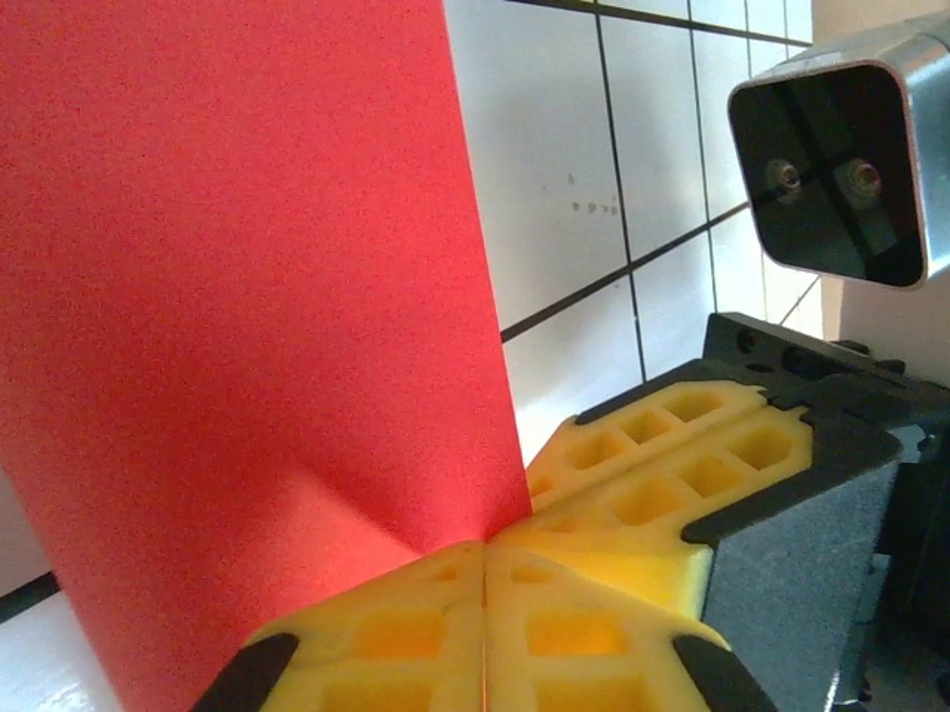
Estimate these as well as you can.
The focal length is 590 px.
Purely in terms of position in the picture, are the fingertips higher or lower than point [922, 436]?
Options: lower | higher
lower
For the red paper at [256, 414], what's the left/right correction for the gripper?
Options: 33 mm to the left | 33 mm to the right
33 mm to the left
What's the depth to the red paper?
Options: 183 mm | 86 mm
86 mm
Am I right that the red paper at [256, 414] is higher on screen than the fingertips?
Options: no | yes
yes
